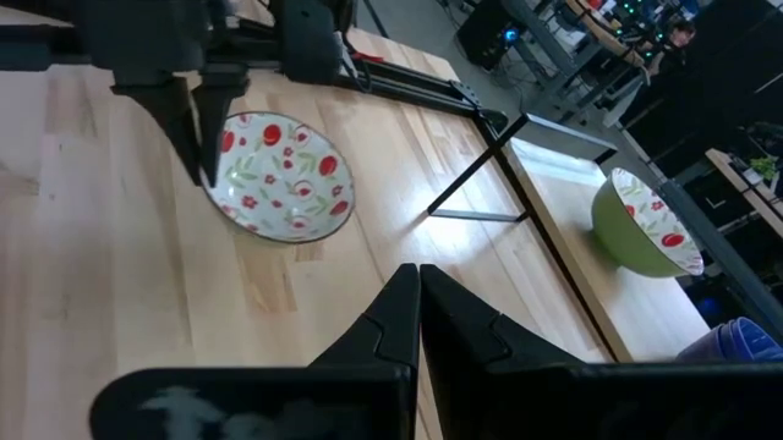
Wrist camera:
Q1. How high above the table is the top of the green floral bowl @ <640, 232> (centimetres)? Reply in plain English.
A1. Measured up from the table, the highest point of the green floral bowl @ <640, 232> is at 20.1 cm.

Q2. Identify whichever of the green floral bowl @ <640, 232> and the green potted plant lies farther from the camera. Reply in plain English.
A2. When the green floral bowl @ <640, 232> and the green potted plant are compared by camera distance, the farther is the green potted plant.

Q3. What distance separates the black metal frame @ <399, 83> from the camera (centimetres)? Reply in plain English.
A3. Looking through the camera, the black metal frame @ <399, 83> is about 65.7 cm away.

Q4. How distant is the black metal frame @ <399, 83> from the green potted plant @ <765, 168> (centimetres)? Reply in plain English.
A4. The Euclidean distance from the green potted plant @ <765, 168> to the black metal frame @ <399, 83> measures 321.4 cm.

